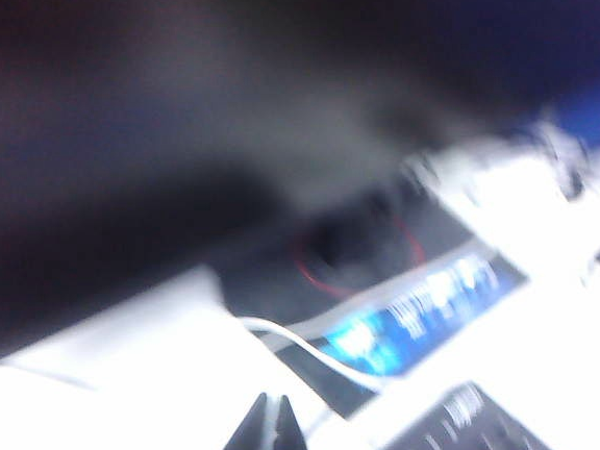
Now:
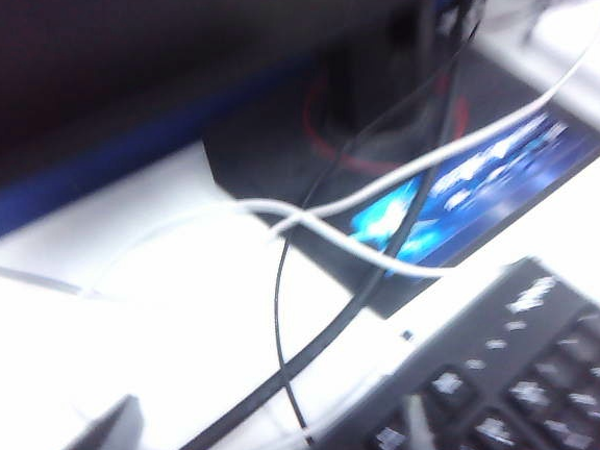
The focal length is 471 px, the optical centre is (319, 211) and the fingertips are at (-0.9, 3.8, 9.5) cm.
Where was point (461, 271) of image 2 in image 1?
[407, 380]
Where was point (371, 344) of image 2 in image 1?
[341, 443]
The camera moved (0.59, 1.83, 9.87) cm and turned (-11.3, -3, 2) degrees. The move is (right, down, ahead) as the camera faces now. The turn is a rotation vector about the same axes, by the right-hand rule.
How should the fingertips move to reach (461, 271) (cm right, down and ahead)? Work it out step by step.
In image 1: (407, 380)
Lens distortion: small
With the camera's turn undone = (407, 380) rotated by (11.3, 3, -2) degrees = (432, 279)
Disparity in x = 432 - 461 = -29 px
Pixels from centre = 432 - 319 = 113 px
Depth = (focal length * move right - pixels from centre * move ahead) / disparity = (471 * 0.59 - 113 * 9.87) / (-29) = (277.89 - 1115.31) / (-29) = -837.42 / (-29) = 28.9 cm
Right of the camera = (x - centre x) * depth / focal length = (461 - 319) * 28.9 / 471 = 8.7 cm
Down from the camera = (y - centre y) * depth / focal length = (271 - 211) * 28.9 / 471 = 3.7 cm
Offset = (right, down, depth) - fingertips = (8.7, 3.7, 28.9) - (-0.9, 3.8, 9.5) = (9.6, -0.1, 19.4) cm
Between the fingers? no
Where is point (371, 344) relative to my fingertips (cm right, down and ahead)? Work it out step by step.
In image 1: (341, 443)
Lens distortion: small, but the shift is too small to rely on once the turn is undone
Estimated depth: about 25.7 cm
Right of the camera = (x - centre x) * depth / focal length = (371 - 319) * 25.7 / 471 = 2.8 cm
Down from the camera = (y - centre y) * depth / focal length = (344 - 211) * 25.7 / 471 = 7.3 cm
Offset = (right, down, depth) - fingertips = (2.8, 7.3, 25.7) - (-0.9, 3.8, 9.5) = (3.7, 3.5, 16.2) cm
Between the fingers? no
